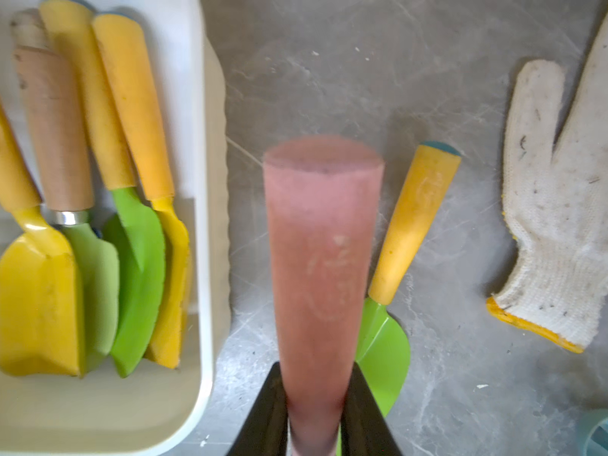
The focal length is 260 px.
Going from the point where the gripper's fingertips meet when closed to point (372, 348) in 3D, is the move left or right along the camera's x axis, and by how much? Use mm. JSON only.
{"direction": "right", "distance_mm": 49}

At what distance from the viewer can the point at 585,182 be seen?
17.2cm

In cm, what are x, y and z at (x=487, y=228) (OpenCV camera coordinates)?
(13.4, 0.1, 18.4)

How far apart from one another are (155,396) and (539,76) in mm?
309

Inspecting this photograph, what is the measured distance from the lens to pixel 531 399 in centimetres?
19.4

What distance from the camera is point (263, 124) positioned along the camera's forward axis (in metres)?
0.181

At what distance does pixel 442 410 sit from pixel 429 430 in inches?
0.73

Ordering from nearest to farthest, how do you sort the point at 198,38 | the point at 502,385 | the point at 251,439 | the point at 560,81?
the point at 251,439 → the point at 198,38 → the point at 560,81 → the point at 502,385

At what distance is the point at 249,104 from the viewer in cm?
18.0

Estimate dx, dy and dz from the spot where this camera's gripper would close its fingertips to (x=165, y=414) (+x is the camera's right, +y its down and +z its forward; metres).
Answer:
(-0.079, 0.044, 0.047)

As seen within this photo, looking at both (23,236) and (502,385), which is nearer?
(23,236)

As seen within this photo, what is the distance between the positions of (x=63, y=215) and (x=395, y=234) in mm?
203

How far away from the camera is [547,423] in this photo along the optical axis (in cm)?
19.6

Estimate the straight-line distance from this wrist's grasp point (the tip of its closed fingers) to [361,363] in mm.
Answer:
113

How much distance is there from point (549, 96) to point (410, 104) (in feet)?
0.298

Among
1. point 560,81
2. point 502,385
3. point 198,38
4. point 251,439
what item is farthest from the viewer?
point 502,385

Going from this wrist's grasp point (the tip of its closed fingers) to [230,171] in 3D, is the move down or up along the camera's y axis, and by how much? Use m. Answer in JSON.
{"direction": "up", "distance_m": 0.089}

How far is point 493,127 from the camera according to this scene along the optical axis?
17.8cm

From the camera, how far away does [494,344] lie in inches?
7.53

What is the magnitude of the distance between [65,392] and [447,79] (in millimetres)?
320

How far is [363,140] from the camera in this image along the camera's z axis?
0.594 ft

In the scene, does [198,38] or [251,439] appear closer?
[251,439]

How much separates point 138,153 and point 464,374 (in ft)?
0.892

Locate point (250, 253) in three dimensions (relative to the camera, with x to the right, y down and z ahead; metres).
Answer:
(-0.039, 0.018, 0.189)

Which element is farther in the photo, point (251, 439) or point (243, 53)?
point (243, 53)

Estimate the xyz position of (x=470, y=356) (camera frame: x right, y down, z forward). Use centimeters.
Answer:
(12.7, 9.1, 19.3)

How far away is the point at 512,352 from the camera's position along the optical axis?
0.628 ft
